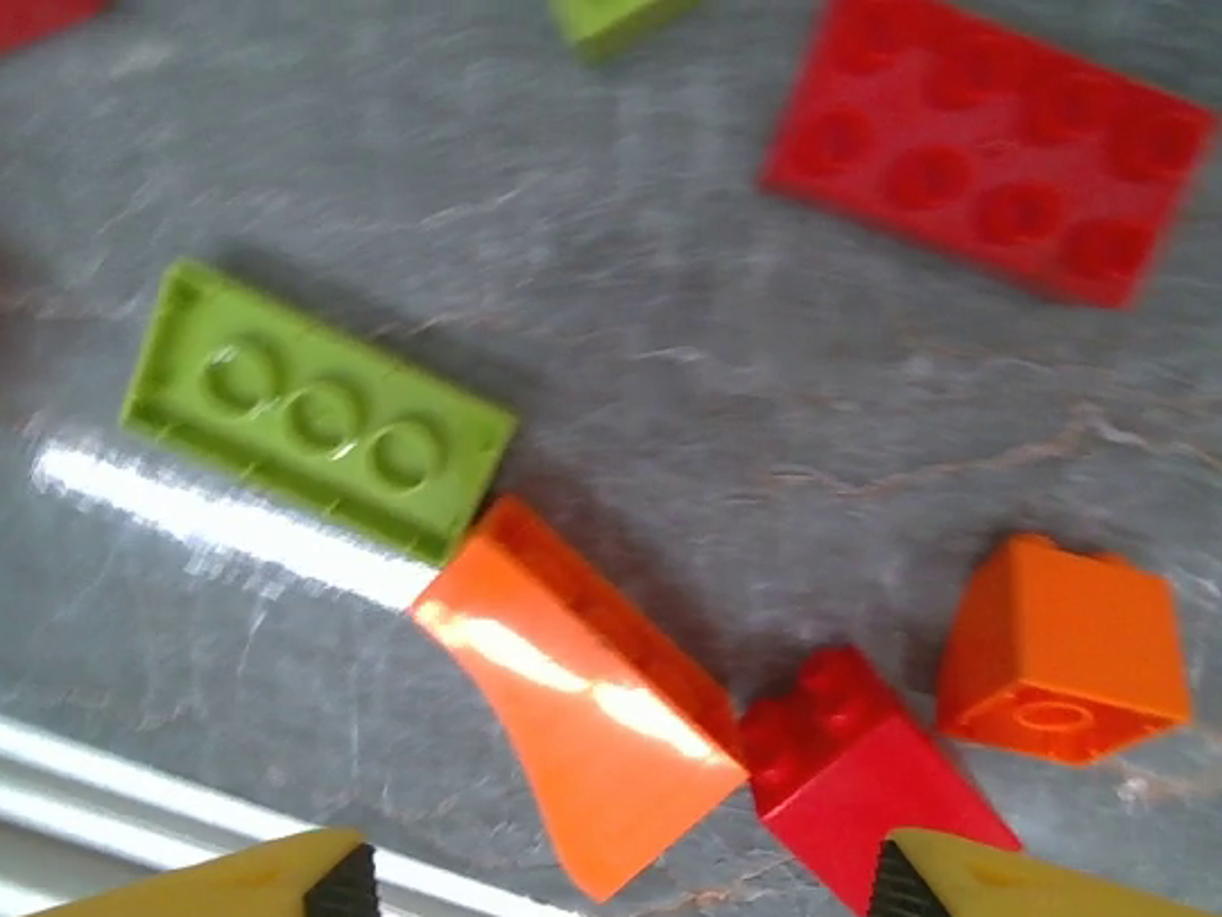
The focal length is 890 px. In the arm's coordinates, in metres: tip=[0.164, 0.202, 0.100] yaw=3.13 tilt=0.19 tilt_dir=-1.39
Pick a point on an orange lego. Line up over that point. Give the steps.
Orange lego: pixel (1060, 662)
Going straight down, the gripper lands at: (636, 646)
Error right in the image ≈ 0.073 m
Error up in the image ≈ -0.002 m
Image right, in the arm's axes = (cos(yaw), sin(yaw)) = (cos(3.13), sin(3.13)) = (-1.000, 0.012)
Image up, in the arm's axes = (-sin(yaw), cos(yaw)) = (-0.012, -1.000)
Move = error right × image right + error up × image up = 0.073 × (-1.000, 0.012) + (-0.002) × (-0.012, -1.000) = (-0.073, 0.003) m
Target = tip + move = (0.164, 0.202) + (-0.073, 0.003) = (0.091, 0.205) m
Distance to move = √((-0.073)² + 0.003²) = 0.073 m
Lined up to begin with (within 0.02 m)? 0.073 ≥ 0.02, so no
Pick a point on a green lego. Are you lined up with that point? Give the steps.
Green lego: pixel (245, 383)
Going straight down, the gripper lands at: (636, 646)
Error right in the image ≈ -0.070 m
Error up in the image ≈ 0.044 m
Image right, in the arm's axes = (cos(yaw), sin(yaw)) = (cos(3.13), sin(3.13)) = (-1.000, 0.012)
Image up, in the arm's axes = (-sin(yaw), cos(yaw)) = (-0.012, -1.000)
Move = error right × image right + error up × image up = -0.070 × (-1.000, 0.012) + 0.044 × (-0.012, -1.000) = (0.069, -0.045) m
Target = tip + move = (0.164, 0.202) + (0.069, -0.045) = (0.233, 0.157) m
Distance to move = √(0.069² + (-0.045)²) = 0.082 m
Lined up (within 0.02 m)? 0.082 ≥ 0.02, so no
